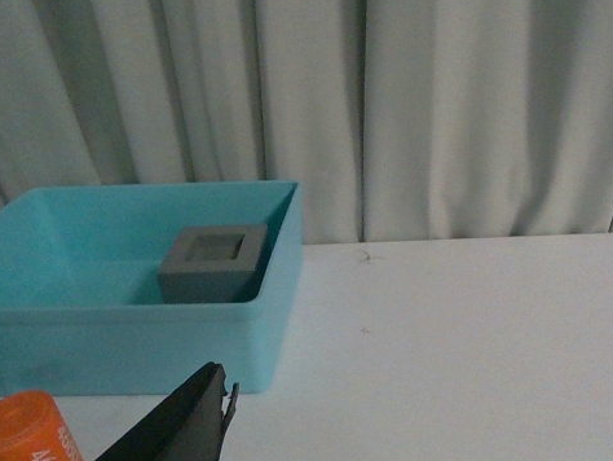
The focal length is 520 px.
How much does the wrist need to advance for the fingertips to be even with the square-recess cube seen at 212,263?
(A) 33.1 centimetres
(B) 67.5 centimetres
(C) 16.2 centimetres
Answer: (A) 33.1 centimetres
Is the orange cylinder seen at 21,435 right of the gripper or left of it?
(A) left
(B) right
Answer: (A) left
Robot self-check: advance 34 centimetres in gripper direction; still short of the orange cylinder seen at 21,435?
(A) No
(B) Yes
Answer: (A) No
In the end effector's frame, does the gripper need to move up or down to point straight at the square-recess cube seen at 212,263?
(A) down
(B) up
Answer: (A) down
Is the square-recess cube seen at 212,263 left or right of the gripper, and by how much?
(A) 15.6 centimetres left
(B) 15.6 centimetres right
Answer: (A) 15.6 centimetres left
